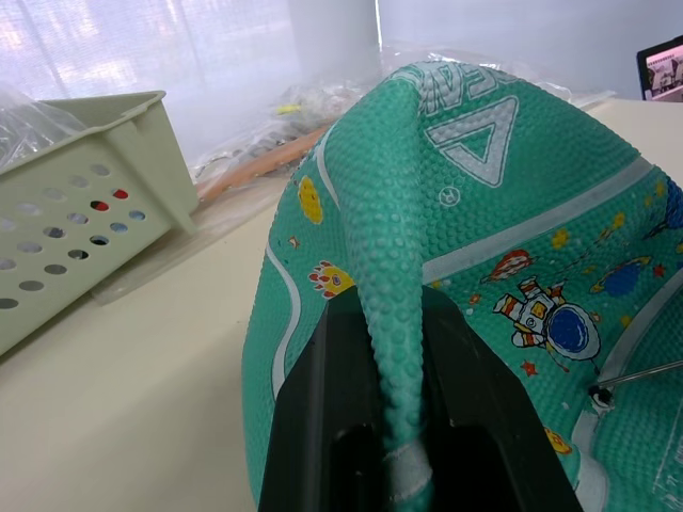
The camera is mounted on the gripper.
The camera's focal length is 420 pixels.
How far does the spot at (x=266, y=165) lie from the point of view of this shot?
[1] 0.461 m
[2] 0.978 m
1

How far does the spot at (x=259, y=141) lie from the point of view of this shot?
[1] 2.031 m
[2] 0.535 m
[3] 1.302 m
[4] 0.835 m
2

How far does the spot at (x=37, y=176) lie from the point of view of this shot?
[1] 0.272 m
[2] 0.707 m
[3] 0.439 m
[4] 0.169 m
1

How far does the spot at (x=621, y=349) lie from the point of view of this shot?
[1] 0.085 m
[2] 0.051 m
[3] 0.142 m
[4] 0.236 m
3

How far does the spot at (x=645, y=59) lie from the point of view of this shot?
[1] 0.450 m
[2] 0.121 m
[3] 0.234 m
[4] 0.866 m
4

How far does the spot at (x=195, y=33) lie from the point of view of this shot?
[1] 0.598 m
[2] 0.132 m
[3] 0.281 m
1

